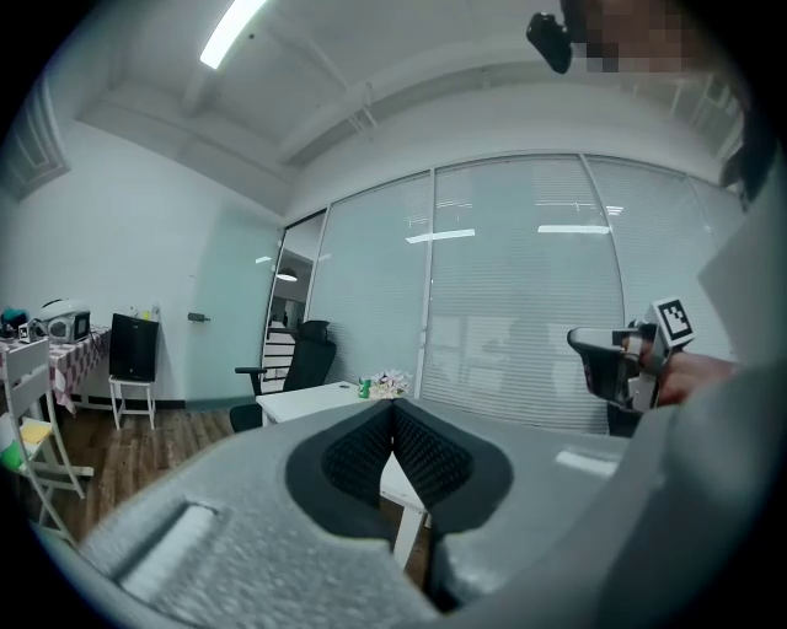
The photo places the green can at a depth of 95.9 cm.
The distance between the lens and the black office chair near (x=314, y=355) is 129.3 cm.
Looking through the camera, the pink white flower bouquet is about 81.4 cm away.
